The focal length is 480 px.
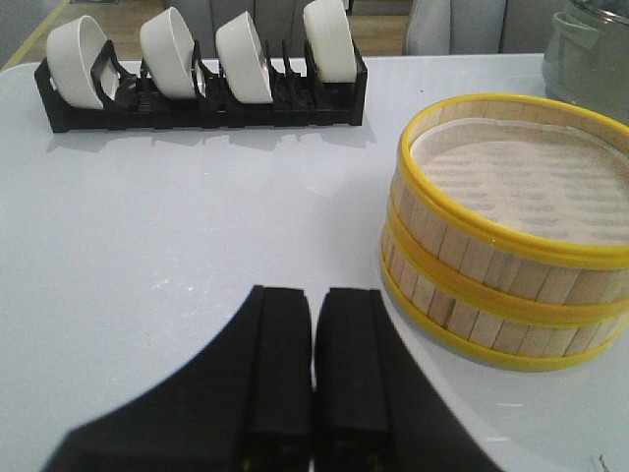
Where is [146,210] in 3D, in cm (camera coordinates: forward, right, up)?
(50.6, -17.6, 0.3)

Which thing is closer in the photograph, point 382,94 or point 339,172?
point 339,172

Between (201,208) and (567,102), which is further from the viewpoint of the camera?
(567,102)

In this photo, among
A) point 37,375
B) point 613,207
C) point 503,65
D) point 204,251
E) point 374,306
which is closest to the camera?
point 374,306

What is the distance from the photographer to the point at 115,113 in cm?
61.6

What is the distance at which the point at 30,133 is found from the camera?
61.4 centimetres

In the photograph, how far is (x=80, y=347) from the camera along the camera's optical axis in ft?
1.232

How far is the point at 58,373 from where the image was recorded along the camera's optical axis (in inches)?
14.12

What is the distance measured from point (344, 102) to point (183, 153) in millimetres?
225

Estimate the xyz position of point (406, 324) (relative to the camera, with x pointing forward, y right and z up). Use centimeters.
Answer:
(40.9, 7.7, -9.3)

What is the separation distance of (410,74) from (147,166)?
0.457 meters

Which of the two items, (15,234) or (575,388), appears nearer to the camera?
(575,388)

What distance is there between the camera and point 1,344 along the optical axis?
375 millimetres

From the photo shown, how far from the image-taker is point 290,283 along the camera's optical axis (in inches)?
17.16

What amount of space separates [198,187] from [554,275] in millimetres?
375

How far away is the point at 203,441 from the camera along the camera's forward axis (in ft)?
0.213

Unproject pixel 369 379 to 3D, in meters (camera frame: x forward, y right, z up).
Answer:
(0.083, 0.009, -0.028)

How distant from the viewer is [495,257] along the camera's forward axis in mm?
320

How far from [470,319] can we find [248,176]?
0.304 meters

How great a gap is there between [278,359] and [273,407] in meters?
0.012

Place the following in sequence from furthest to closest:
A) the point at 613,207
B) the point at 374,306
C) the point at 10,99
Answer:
the point at 10,99
the point at 613,207
the point at 374,306

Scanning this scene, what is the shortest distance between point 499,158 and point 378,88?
13.89 inches

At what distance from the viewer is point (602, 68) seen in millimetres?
653
